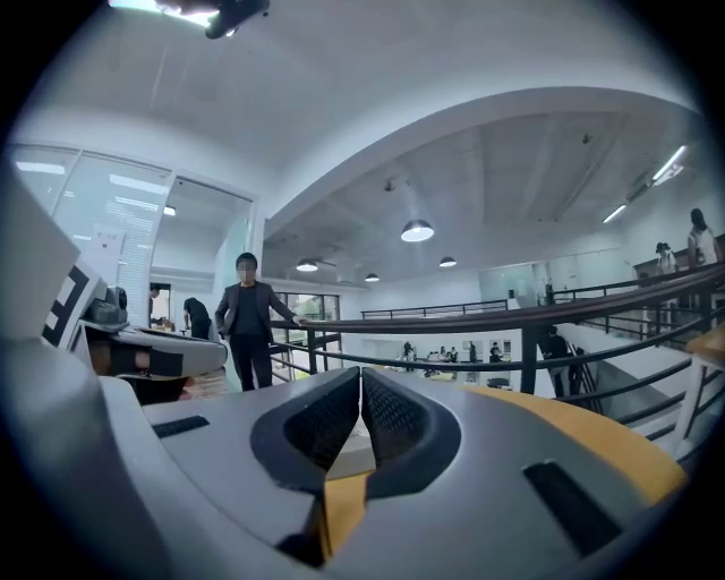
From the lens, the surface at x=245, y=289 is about one hundred thirty-one centimetres away.
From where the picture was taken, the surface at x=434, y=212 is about three hundred ninety centimetres away.
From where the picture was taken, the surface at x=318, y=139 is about one hundred forty-one centimetres away.
